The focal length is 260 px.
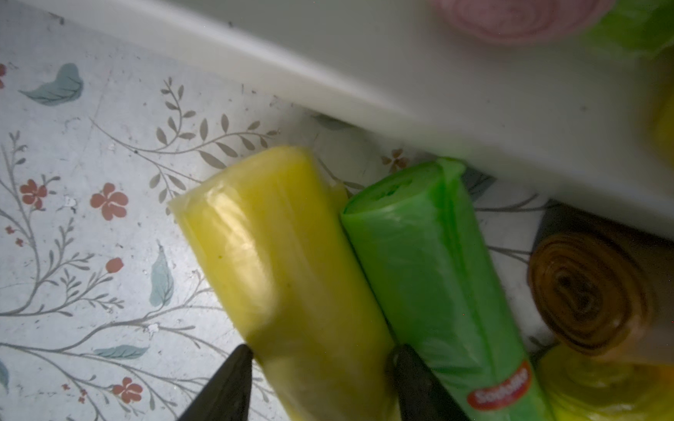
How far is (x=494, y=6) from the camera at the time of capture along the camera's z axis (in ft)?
0.256

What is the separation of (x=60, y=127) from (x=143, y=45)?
2.05 inches

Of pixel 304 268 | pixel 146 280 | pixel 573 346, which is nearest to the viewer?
pixel 304 268

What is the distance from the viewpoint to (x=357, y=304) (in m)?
0.083

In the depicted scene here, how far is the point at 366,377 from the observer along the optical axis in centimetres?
8.1

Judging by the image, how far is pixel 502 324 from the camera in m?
0.087

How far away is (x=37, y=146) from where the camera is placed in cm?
11.2

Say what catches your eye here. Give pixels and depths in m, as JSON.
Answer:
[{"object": "green roll", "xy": [420, 245], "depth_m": 0.078}, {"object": "brown roll", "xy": [585, 293], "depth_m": 0.099}]

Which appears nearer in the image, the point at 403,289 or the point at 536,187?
the point at 403,289

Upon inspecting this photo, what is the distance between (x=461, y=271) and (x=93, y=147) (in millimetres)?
157

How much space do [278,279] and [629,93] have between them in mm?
151

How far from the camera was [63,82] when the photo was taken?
10.8 cm

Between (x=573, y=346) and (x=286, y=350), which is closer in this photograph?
(x=286, y=350)

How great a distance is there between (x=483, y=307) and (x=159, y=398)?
16.4cm

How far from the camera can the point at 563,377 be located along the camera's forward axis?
11.6cm

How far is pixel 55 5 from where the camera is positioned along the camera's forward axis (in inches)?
3.98

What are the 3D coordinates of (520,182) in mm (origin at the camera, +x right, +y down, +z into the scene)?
(80, -11, 116)

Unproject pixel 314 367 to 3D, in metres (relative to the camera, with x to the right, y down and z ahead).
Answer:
(-0.007, 0.044, 0.077)
